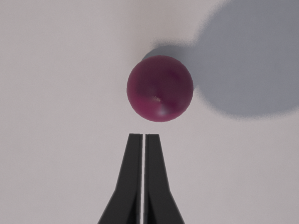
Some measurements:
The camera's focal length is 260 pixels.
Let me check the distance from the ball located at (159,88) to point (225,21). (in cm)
Around 6.4 cm

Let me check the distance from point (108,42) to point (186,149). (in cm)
Around 9.7 cm

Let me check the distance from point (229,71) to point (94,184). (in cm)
Around 13.6 cm

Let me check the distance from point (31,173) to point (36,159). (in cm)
Around 1.5 cm

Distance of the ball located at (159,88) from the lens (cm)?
Around 13.5 cm

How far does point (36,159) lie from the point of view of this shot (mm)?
Around 199 mm

